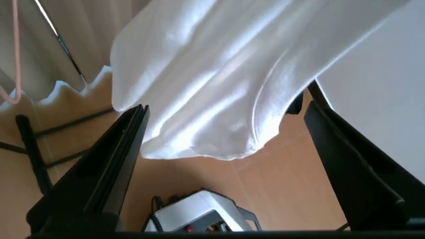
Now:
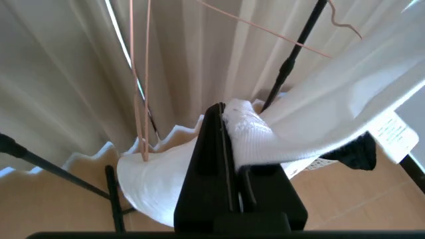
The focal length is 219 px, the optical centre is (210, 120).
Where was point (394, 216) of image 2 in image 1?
[308, 151]
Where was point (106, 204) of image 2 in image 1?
[22, 159]
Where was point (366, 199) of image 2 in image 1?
[290, 139]
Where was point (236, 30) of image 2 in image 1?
out of view
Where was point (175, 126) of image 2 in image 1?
[104, 67]
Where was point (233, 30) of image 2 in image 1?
out of view
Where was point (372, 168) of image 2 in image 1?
[297, 113]
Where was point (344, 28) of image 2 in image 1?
out of view
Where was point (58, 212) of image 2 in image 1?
out of view
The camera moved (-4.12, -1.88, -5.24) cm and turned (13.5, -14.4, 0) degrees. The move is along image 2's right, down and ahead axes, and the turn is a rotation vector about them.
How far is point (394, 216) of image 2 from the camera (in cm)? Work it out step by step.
Same point in image 1: (308, 151)
Lens distortion: small
Corrected for the turn = (308, 151) rotated by (-13.5, 14.4, 0) degrees = (395, 218)
Disparity in y = 218 - 216 = 2 px, too small to triangulate
Depth by eye ≈ 126.1 cm
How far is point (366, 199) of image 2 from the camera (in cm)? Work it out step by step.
Same point in image 1: (290, 139)
Lens distortion: small
Corrected for the turn = (290, 139) rotated by (-13.5, 14.4, 0) degrees = (367, 200)
Disparity in x = 367 - 366 = 1 px, too small to triangulate
Depth by eye ≈ 130.6 cm
